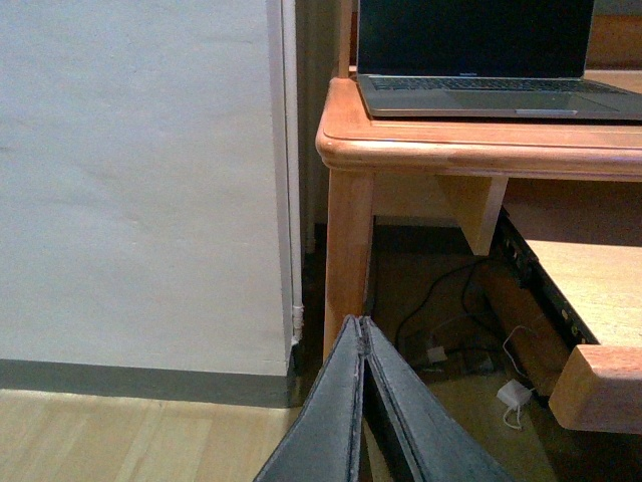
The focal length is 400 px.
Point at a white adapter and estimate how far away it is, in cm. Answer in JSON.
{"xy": [514, 394], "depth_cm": 95.9}
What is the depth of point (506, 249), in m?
0.338
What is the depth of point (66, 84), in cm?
58.5
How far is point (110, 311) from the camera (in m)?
0.819
